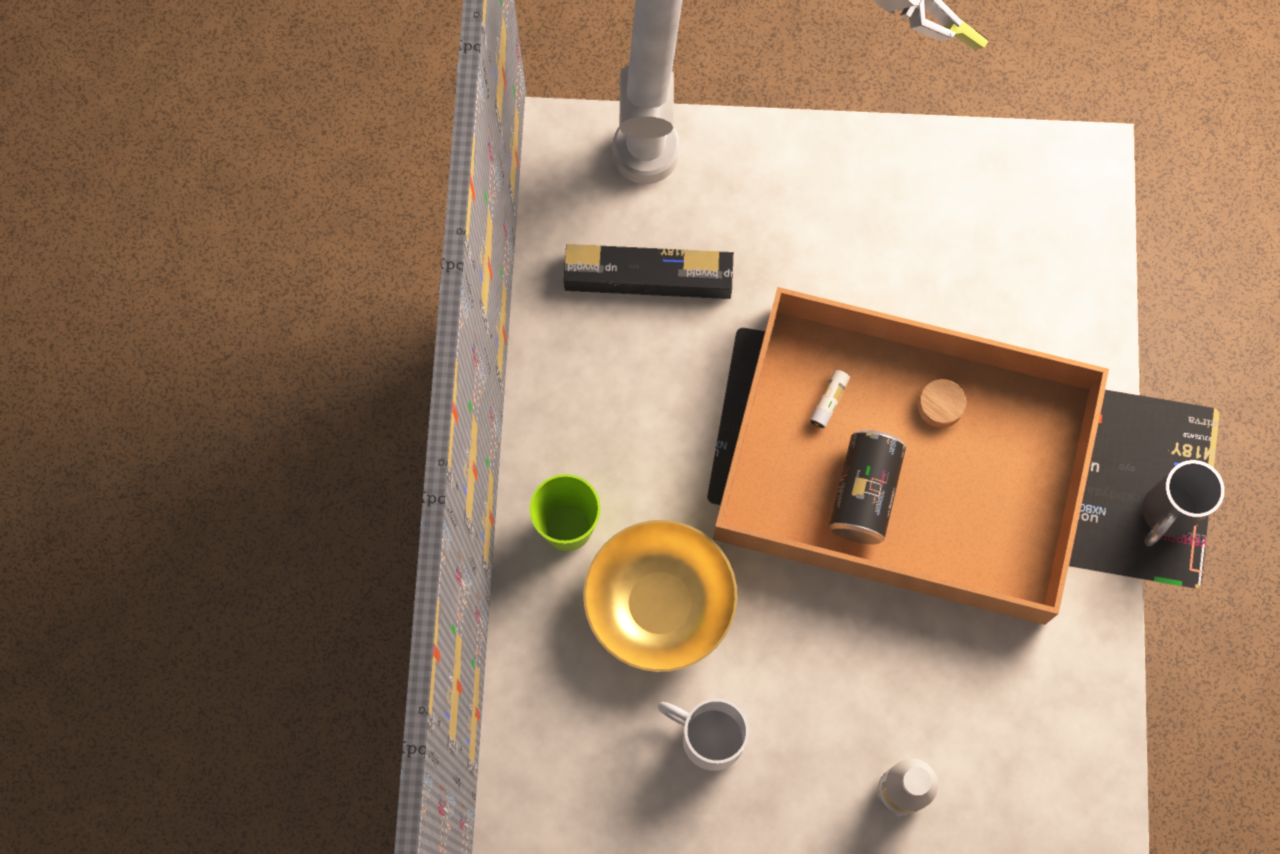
Checking: how far is the mug at pixel (x=711, y=732) from the battery at pixel (x=829, y=399)? No need to be exact. Don't use digits. Answer: forty-two centimetres
What's the z-distance of the battery at pixel (x=829, y=399) from the camera? No need to be exact. Don't use digits. Answer: two hundred twenty-nine centimetres
What's the camera's distance to the box at pixel (x=648, y=271)? No need to be exact. Don't use digits. Answer: two hundred thirty-two centimetres
how about the spot at pixel (x=686, y=273), is it farther than 400 centimetres from the camera Answer: no
what depth is the mug at pixel (x=711, y=732) at
No need to be exact. Don't use digits. Answer: two hundred twenty centimetres
